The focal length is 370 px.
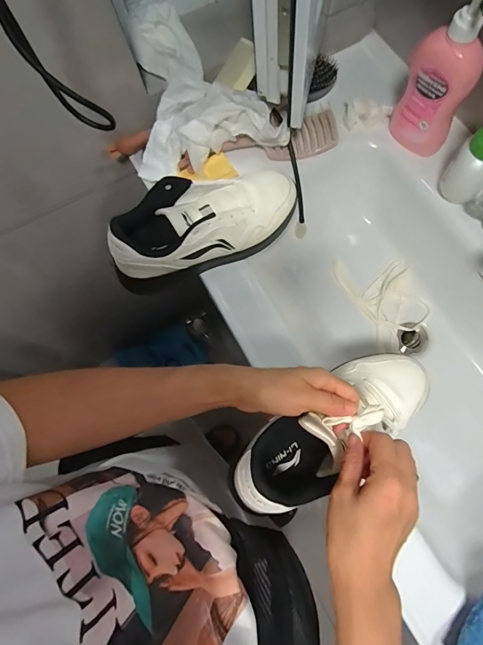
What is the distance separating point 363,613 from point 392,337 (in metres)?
0.447

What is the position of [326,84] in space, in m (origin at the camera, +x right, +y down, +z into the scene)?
(0.148, -0.403, 0.603)

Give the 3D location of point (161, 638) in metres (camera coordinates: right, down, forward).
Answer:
(-0.050, 0.208, 0.253)

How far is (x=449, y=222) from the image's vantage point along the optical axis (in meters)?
0.615

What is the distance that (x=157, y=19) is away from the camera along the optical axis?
1.827 feet

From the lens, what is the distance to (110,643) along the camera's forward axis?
0.783 feet

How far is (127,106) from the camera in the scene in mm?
613

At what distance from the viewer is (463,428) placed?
598 mm

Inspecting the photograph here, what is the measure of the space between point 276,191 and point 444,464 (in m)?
0.509

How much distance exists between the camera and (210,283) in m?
0.567

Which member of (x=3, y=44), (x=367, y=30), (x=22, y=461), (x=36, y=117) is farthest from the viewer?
(x=367, y=30)

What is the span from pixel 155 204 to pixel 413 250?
1.535 feet

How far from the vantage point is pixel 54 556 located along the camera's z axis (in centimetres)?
23.8

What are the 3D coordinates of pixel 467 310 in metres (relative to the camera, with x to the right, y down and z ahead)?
(0.421, -0.024, 0.640)

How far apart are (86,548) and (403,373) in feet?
1.238

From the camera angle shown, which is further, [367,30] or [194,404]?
[367,30]

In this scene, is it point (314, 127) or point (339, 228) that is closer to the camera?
point (314, 127)

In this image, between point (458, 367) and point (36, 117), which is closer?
point (36, 117)

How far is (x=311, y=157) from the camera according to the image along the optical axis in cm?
59.4

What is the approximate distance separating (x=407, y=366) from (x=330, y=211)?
332mm

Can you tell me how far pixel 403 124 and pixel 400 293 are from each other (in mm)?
272

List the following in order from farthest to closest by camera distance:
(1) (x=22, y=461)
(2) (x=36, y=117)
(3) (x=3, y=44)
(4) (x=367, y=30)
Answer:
(4) (x=367, y=30), (2) (x=36, y=117), (3) (x=3, y=44), (1) (x=22, y=461)

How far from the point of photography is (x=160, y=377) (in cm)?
33.3
